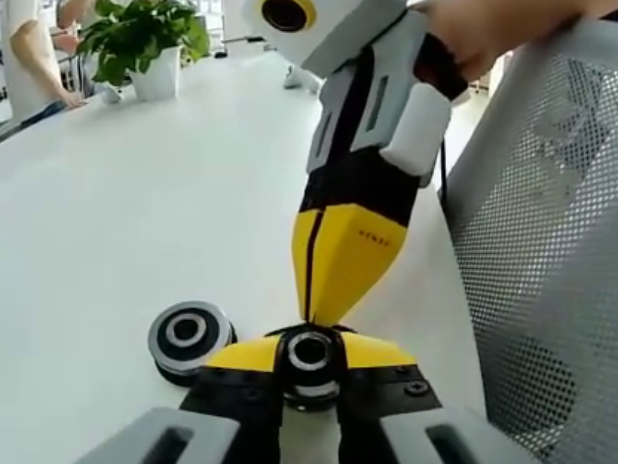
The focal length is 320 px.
Let me know the depth of the spot at <110, 356>. 140 mm
Give an estimate of the distance between the spot at <233, 147> and the spot at <434, 298>. 296 mm
Depth of the spot at <410, 388> from the viewer? 78 mm
Which one is farther, camera-wise: the spot at <434, 298> or the spot at <60, 125>? the spot at <60, 125>
Distance to the spot at <233, 147> exceeds distance to the spot at <376, 250> by how much? 258 mm
distance from camera to the spot at <589, 203>? 125 mm
How far from the spot at <410, 388> is the spot at <376, 250>? 51 mm
